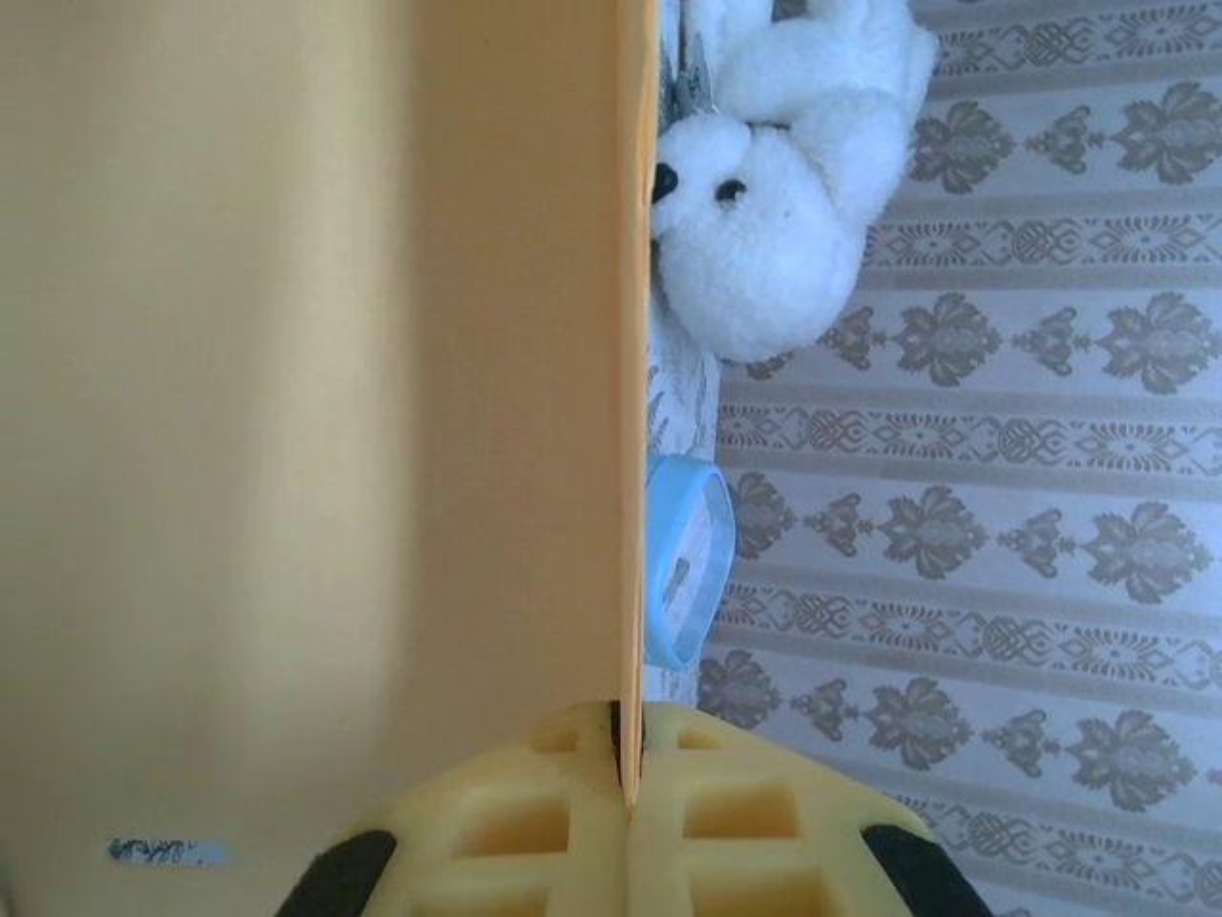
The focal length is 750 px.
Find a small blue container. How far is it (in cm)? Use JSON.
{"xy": [690, 514], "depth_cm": 33.3}
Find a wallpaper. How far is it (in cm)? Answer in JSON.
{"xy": [974, 602], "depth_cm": 53.4}
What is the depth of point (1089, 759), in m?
0.507
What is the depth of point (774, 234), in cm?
33.6
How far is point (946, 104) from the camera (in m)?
0.546
